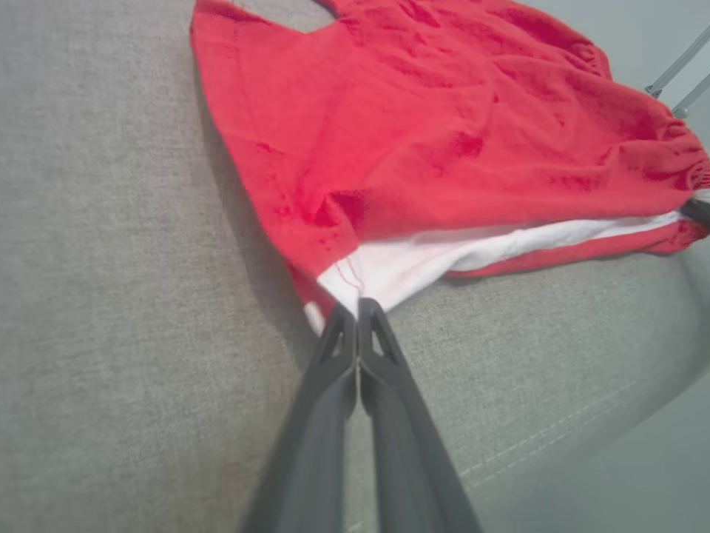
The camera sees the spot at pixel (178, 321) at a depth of 0.11 metres.
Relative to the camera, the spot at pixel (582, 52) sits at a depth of 0.27 metres.
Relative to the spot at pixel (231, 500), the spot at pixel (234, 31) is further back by 0.06 metres.
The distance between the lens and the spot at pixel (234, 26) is 0.15 metres.
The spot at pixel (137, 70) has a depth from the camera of 0.14 metres.
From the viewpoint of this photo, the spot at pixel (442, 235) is 0.15 metres away.
